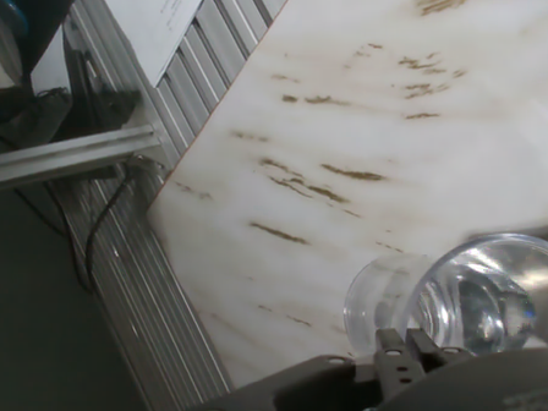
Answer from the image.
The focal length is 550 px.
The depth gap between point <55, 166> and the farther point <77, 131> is 0.197 m.
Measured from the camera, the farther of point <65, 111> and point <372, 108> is point <65, 111>.
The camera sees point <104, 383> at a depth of 1.022 m.
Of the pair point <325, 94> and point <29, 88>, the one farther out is point <29, 88>.
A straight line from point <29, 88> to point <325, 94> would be 0.652 m long.
